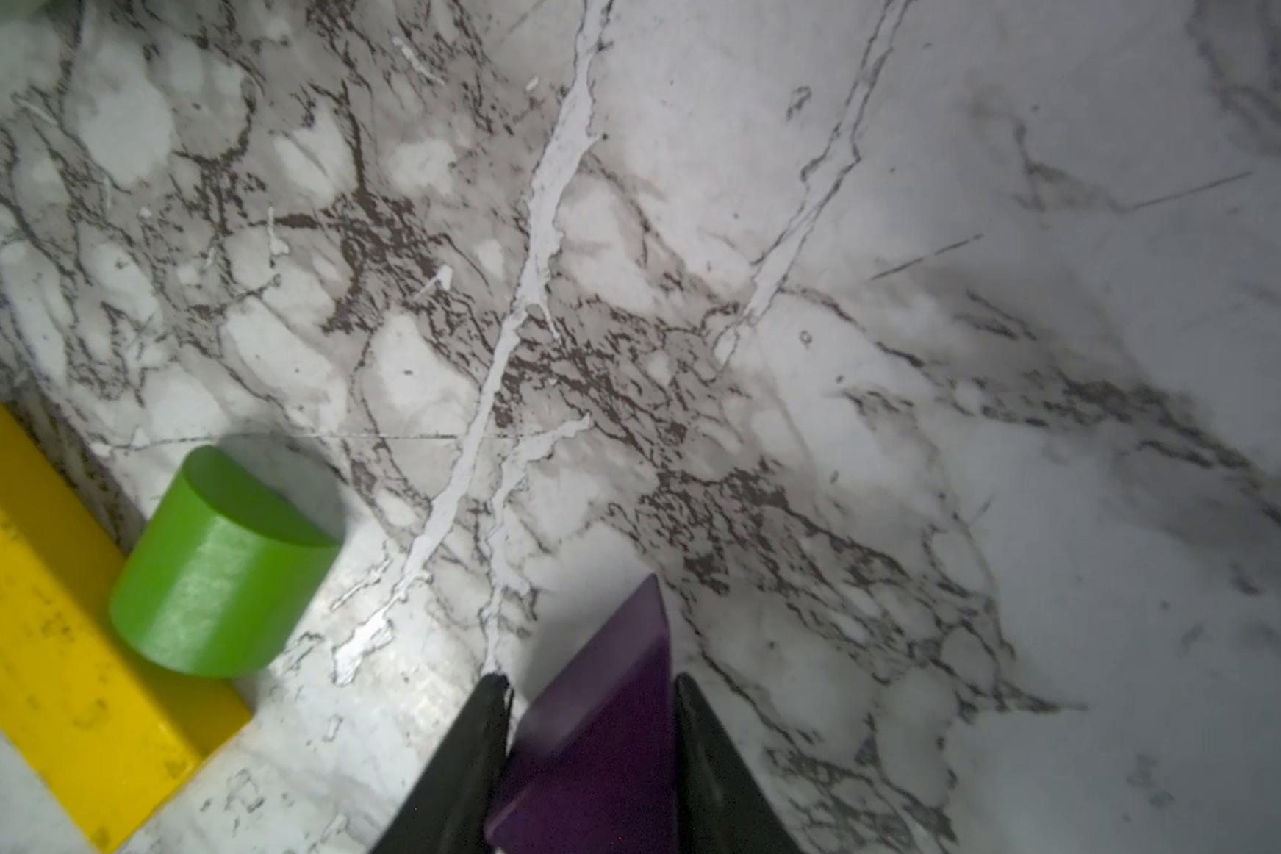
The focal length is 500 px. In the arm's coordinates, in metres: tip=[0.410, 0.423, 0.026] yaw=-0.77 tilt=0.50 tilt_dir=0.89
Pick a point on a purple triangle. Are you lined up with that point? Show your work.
Purple triangle: pixel (608, 747)
Where the gripper would land: (592, 711)
Offset right in the image: about 0.003 m
Offset up in the image: about 0.006 m (measured in the arm's xy plane; from this camera angle, the point appears below the landing spot)
Image right, in the arm's axes = (cos(yaw), sin(yaw)) = (cos(-0.77), sin(-0.77)) = (0.718, -0.696)
Image up, in the arm's axes = (-sin(yaw), cos(yaw)) = (0.696, 0.718)
Move = offset right * image right + offset up * image up = 0.003 * (0.718, -0.696) + 0.006 * (0.696, 0.718) = (0.006, 0.002) m
Target = tip + move = (0.410, 0.423) + (0.006, 0.002) = (0.416, 0.425) m
Distance to move = sqrt(0.006^2 + 0.002^2) = 0.006 m
Lined up (within 0.02 m)? 0.006 < 0.02, so yes
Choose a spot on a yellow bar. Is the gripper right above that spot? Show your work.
Yellow bar: pixel (31, 596)
Where the gripper would land: (592, 711)
Offset right in the image: about -0.109 m
Offset up in the image: about 0.019 m
Image right, in the arm's axes = (cos(yaw), sin(yaw)) = (cos(-0.77), sin(-0.77)) = (0.718, -0.696)
Image up, in the arm's axes = (-sin(yaw), cos(yaw)) = (0.696, 0.718)
Move = offset right * image right + offset up * image up = -0.109 * (0.718, -0.696) + 0.019 * (0.696, 0.718) = (-0.065, 0.090) m
Target = tip + move = (0.410, 0.423) + (-0.065, 0.090) = (0.345, 0.513) m
Distance to move = sqrt((-0.065)^2 + 0.090^2) = 0.111 m
Lined up (within 0.02 m)? 0.111 >= 0.02, so no
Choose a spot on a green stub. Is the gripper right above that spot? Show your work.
Green stub: pixel (220, 565)
Where the gripper would land: (592, 711)
Offset right in the image: about -0.070 m
Offset up in the image: about 0.026 m
Image right, in the arm's axes = (cos(yaw), sin(yaw)) = (cos(-0.77), sin(-0.77)) = (0.718, -0.696)
Image up, in the arm's axes = (-sin(yaw), cos(yaw)) = (0.696, 0.718)
Move = offset right * image right + offset up * image up = -0.070 * (0.718, -0.696) + 0.026 * (0.696, 0.718) = (-0.032, 0.067) m
Target = tip + move = (0.410, 0.423) + (-0.032, 0.067) = (0.378, 0.490) m
Distance to move = sqrt((-0.032)^2 + 0.067^2) = 0.074 m
Lined up (within 0.02 m)? 0.074 >= 0.02, so no
